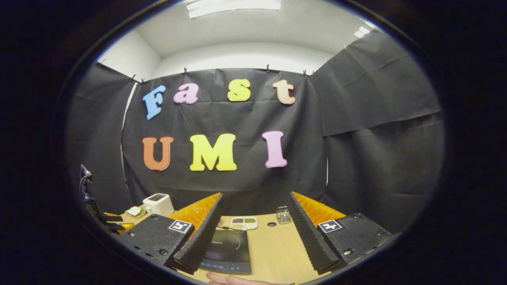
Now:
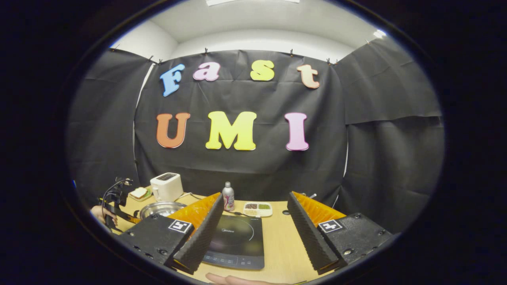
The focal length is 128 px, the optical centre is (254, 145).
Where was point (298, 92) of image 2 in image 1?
[274, 110]
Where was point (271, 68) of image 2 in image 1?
[248, 87]
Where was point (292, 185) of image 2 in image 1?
[275, 199]
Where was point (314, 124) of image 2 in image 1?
[291, 140]
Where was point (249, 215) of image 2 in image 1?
[236, 228]
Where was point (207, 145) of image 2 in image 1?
[191, 168]
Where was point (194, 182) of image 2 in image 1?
[183, 201]
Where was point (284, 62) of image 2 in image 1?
[260, 80]
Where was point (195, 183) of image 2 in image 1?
[184, 202]
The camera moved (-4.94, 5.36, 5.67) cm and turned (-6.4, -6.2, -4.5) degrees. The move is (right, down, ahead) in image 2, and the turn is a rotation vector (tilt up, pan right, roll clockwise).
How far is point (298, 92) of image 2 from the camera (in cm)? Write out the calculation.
In image 1: (274, 110)
Lens distortion: too large to triangulate
Depth by eye ≈ 89.9 cm
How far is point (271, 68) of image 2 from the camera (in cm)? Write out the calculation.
In image 1: (248, 87)
Lens distortion: too large to triangulate
Depth by eye ≈ 92.7 cm
